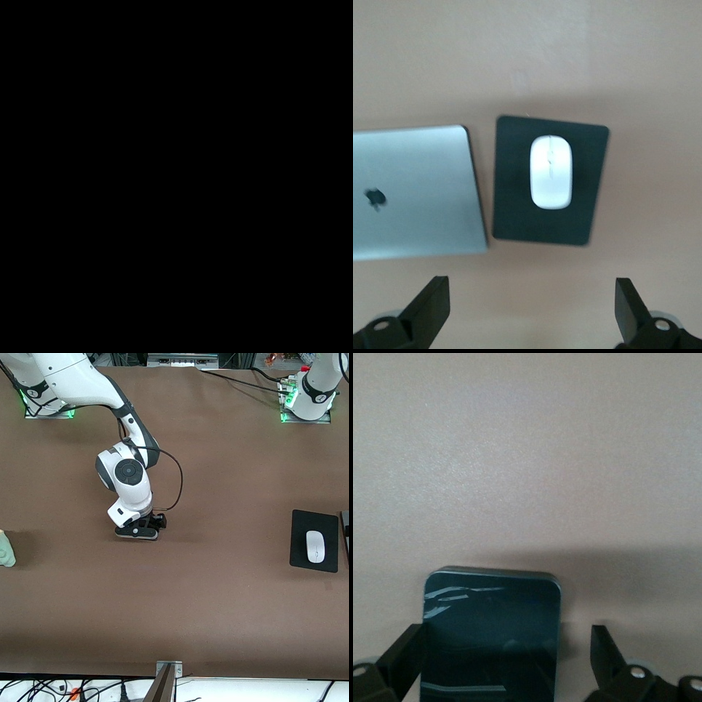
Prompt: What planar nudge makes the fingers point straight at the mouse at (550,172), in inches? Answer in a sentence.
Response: In the plane at right angles to the fingers, the tool must move to align with the mouse at (550,172) by 0.4 inches right and 1.9 inches up.

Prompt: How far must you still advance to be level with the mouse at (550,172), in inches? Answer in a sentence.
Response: The remaining forward travel before the fingers are even with the mouse at (550,172) is 10.1 inches.

